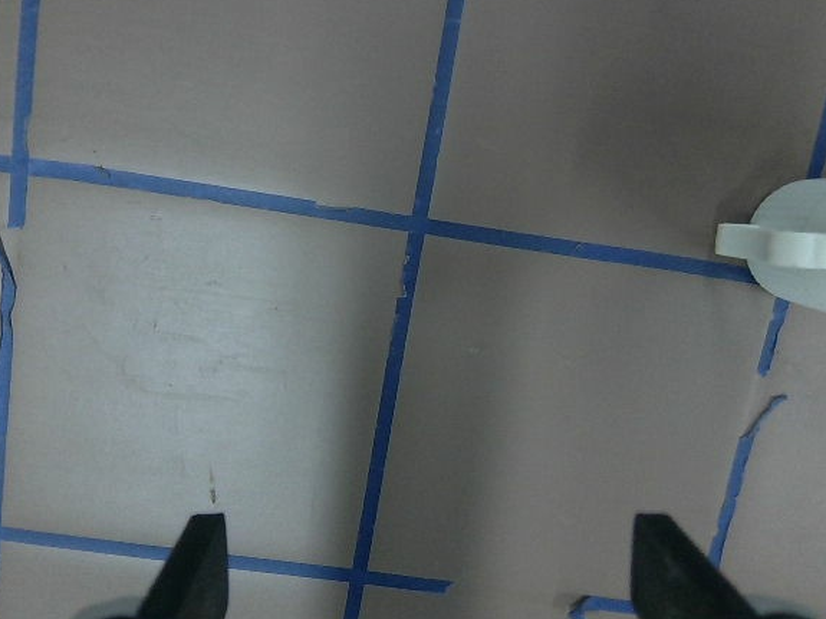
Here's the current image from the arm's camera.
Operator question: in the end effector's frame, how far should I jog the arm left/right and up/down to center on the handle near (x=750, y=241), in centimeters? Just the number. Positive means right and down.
19.5, -6.1
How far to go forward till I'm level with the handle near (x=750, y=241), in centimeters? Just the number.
21.9
